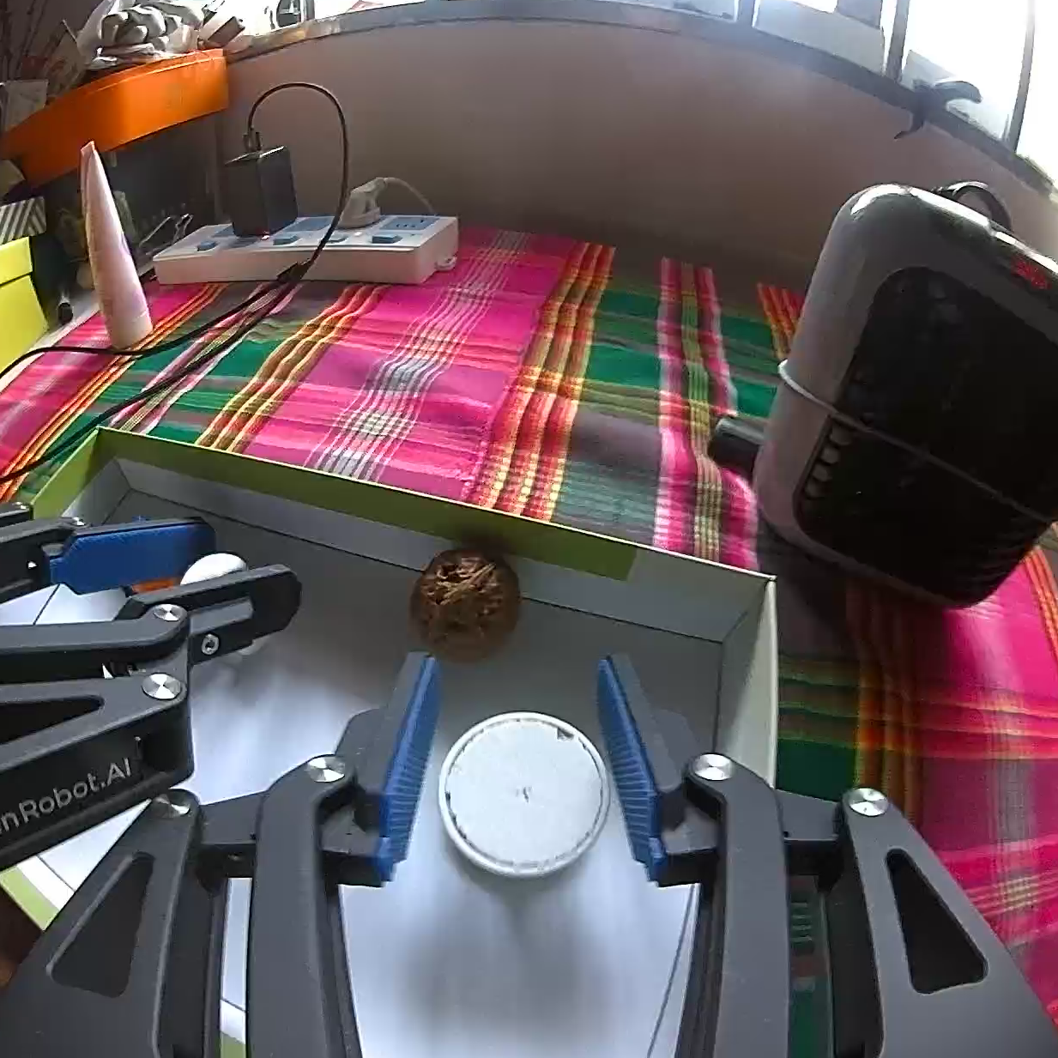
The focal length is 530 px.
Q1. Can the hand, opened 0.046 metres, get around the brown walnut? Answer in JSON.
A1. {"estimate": true}

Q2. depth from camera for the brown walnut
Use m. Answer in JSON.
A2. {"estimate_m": 0.129}

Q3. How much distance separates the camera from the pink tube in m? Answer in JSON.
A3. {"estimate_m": 0.222}

